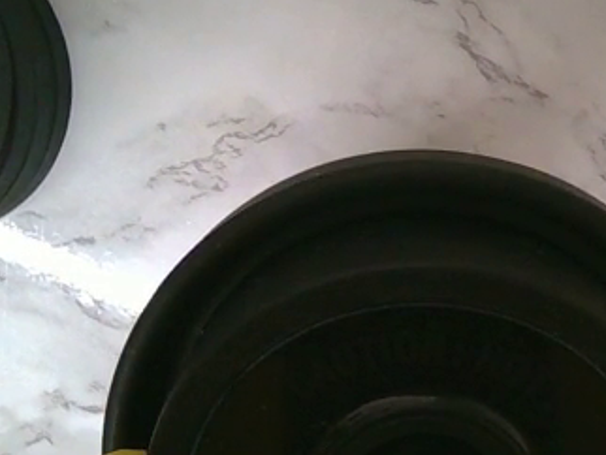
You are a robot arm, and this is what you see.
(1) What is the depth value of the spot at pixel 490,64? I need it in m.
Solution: Estimated at 0.195m.
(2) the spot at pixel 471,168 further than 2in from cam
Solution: Yes.
